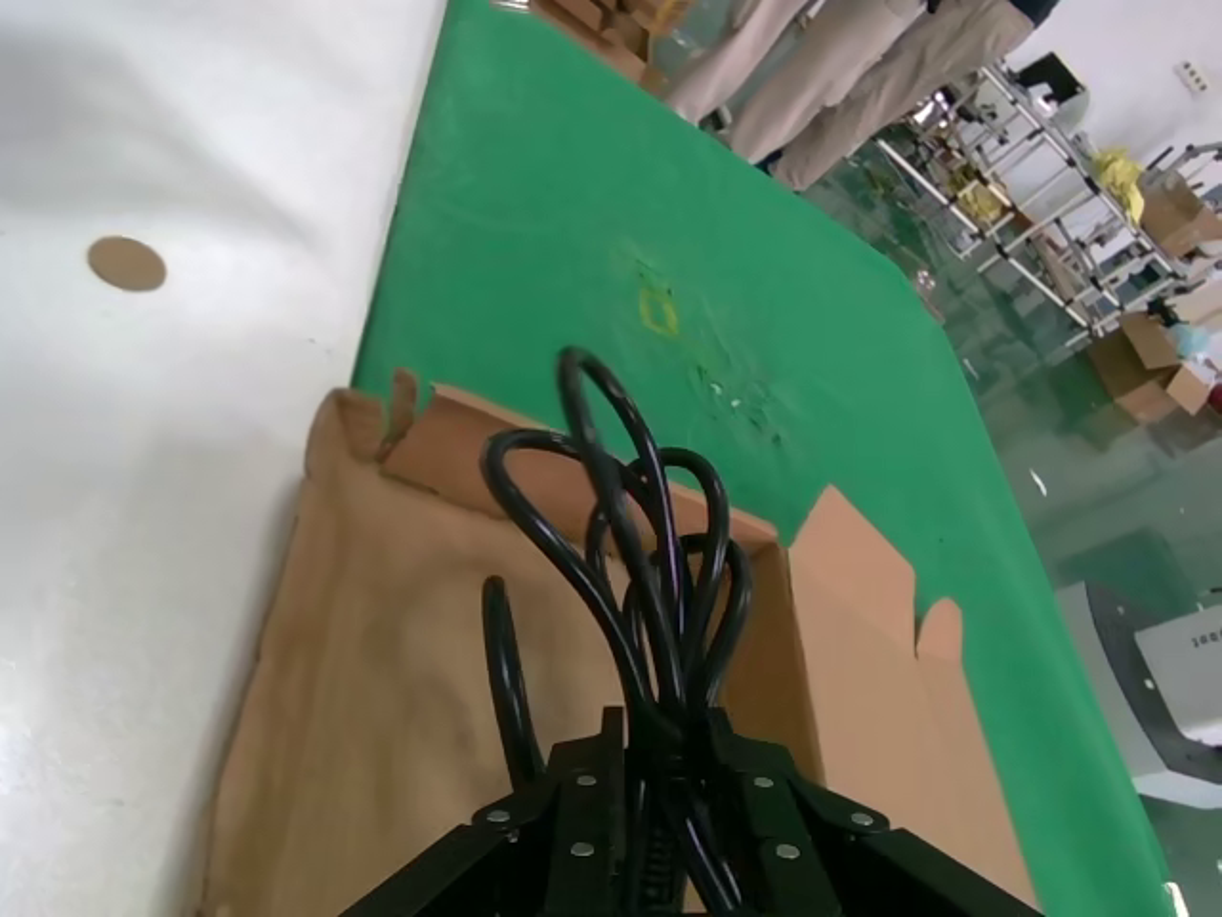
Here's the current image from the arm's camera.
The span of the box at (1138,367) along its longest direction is 0.59 metres.
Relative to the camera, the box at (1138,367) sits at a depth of 4.54 metres.
